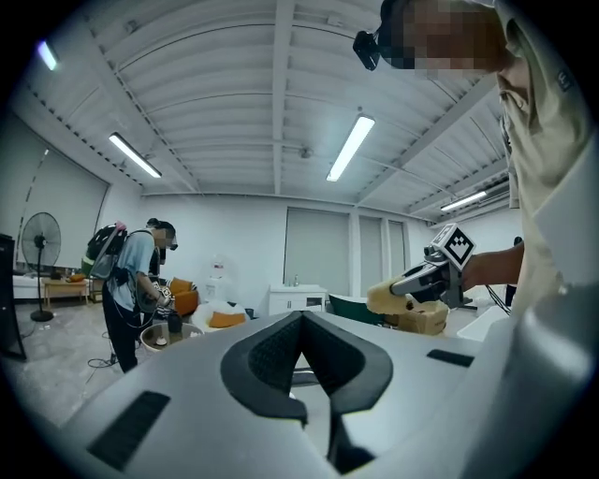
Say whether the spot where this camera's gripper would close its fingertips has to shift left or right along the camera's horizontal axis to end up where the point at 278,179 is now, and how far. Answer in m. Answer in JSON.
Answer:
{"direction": "left", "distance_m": 0.396}

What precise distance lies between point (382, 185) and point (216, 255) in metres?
3.471

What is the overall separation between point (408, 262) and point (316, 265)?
9.058ft

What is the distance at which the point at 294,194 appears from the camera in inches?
119.59

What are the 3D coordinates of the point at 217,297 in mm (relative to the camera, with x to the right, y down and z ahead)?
(-1508, 1020, 2291)

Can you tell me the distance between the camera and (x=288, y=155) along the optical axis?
208.5 centimetres

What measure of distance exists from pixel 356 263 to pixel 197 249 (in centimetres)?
361.9

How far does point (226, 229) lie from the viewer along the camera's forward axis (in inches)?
113.49

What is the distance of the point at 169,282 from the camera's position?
2403mm

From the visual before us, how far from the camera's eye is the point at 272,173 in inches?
100.68

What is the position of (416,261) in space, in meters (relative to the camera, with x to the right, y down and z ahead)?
(3.412, 0.583, 3.451)

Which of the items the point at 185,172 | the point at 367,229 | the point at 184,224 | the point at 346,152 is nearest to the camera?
the point at 346,152

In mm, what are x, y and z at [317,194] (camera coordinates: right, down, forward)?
(412, -1093, 3133)

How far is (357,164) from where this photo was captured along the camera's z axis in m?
2.173

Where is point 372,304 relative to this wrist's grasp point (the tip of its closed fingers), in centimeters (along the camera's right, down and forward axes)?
(15.6, 8.8, 17.1)

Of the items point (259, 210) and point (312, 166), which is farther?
point (259, 210)

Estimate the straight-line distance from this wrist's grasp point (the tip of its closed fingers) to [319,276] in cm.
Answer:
315.1

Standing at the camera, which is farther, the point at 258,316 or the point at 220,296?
the point at 258,316

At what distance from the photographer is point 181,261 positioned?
258.2 cm

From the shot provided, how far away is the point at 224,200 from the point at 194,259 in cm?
148.7

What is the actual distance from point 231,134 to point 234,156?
486 mm

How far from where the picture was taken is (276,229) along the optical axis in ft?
10.165

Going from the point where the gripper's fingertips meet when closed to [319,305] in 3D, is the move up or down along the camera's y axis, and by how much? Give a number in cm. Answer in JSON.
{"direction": "down", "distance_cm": 111.6}

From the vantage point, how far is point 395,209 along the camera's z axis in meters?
3.453

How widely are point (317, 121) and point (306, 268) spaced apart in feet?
8.853

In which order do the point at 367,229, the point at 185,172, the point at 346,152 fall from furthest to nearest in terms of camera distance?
the point at 367,229
the point at 185,172
the point at 346,152

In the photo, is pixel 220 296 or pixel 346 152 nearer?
pixel 346 152
